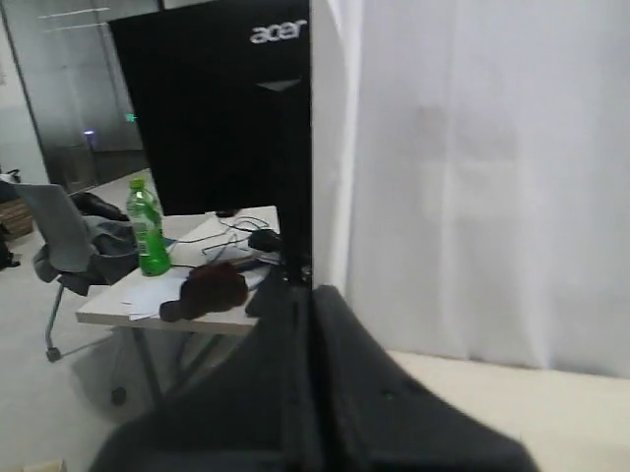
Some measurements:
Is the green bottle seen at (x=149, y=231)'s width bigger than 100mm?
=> no
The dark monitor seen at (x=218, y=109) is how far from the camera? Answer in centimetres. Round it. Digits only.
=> 90
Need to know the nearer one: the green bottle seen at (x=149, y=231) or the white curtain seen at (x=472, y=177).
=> white curtain
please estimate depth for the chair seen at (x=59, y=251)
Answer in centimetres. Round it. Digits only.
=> 196
